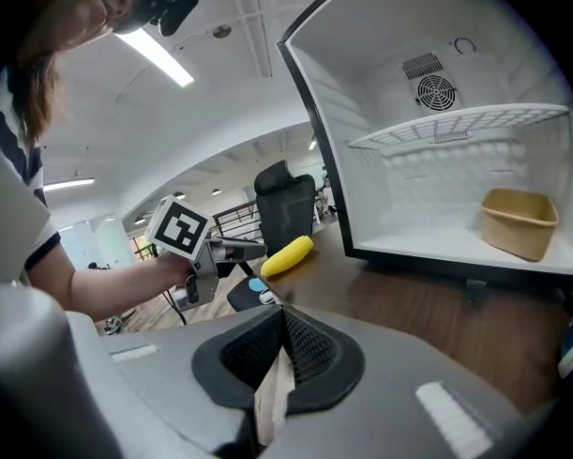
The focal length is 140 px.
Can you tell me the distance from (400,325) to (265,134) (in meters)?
3.084

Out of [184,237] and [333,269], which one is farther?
[333,269]

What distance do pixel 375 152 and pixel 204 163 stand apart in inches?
133.96

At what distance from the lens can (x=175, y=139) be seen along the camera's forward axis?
2243 millimetres

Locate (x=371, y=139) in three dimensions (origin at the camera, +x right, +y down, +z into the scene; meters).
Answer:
(0.141, -0.148, 0.191)

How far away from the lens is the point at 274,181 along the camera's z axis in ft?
2.901

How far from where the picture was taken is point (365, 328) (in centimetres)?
6.8

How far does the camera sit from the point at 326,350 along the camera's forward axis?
2.39 inches

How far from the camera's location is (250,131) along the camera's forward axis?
238.0 centimetres

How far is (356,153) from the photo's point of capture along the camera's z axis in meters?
0.230

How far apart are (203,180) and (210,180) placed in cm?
27.0

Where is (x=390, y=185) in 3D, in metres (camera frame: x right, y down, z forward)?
(0.275, -0.117, 0.319)

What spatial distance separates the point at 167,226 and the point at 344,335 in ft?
0.659

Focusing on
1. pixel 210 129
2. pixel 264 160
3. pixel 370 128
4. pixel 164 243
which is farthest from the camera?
pixel 264 160

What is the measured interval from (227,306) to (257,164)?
13.131ft

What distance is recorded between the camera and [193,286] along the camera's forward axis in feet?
0.590

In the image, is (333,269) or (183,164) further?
(183,164)

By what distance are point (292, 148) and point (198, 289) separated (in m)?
4.951

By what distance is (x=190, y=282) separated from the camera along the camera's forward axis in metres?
0.180

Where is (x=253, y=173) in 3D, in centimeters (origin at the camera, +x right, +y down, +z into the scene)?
(-103.5, -178.8, 425.8)

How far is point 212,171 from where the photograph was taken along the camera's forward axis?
13.403ft

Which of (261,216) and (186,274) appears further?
(261,216)

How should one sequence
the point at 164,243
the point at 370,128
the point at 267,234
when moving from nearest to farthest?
the point at 164,243 < the point at 370,128 < the point at 267,234
